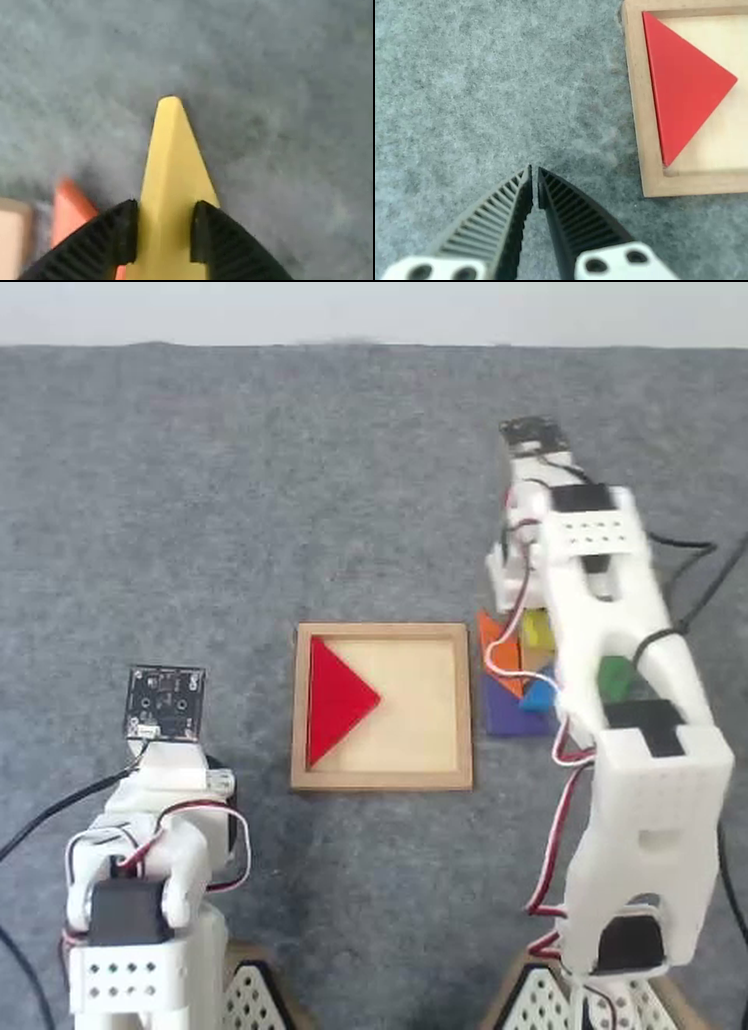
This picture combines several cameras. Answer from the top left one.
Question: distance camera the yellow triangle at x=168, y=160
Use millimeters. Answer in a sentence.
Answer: The z-distance from the camera to the yellow triangle at x=168, y=160 is 117 millimeters.

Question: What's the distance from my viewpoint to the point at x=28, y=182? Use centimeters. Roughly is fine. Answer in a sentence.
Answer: The point at x=28, y=182 lies at roughly 13 centimeters from the camera.

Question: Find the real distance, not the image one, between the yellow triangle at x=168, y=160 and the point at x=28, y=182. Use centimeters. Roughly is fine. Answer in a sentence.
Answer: The real-world distance between the yellow triangle at x=168, y=160 and the point at x=28, y=182 is approximately 5 centimeters.

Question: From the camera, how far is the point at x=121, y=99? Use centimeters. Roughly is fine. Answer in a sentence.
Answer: The z-distance from the camera to the point at x=121, y=99 is 12 centimeters.

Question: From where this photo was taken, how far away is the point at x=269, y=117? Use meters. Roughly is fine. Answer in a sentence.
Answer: The camera sees the point at x=269, y=117 at a depth of 0.13 meters.

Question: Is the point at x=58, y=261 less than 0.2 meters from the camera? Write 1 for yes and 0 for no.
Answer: 1

